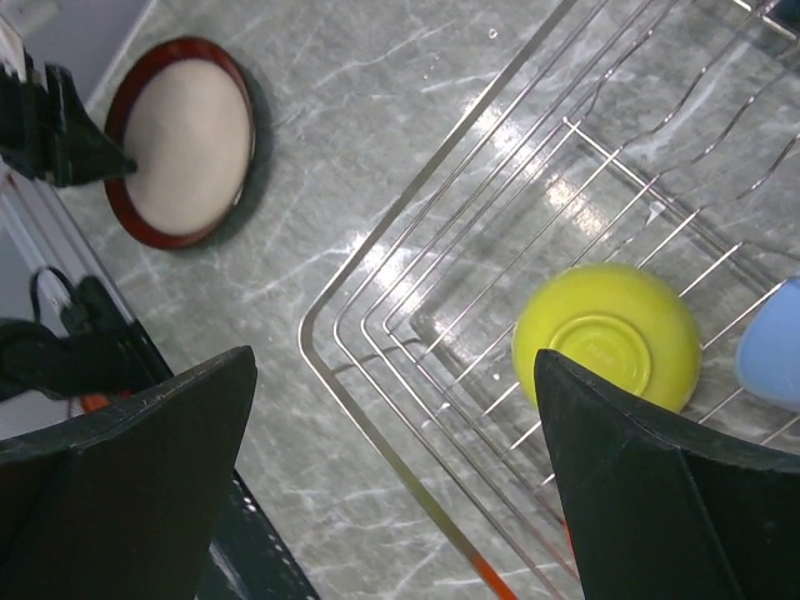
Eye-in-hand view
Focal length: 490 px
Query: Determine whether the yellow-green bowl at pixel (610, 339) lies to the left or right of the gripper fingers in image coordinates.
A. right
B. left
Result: A
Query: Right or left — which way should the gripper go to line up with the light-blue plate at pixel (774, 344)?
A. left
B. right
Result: B
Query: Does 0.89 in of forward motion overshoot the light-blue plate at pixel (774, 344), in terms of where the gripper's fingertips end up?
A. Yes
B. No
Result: B
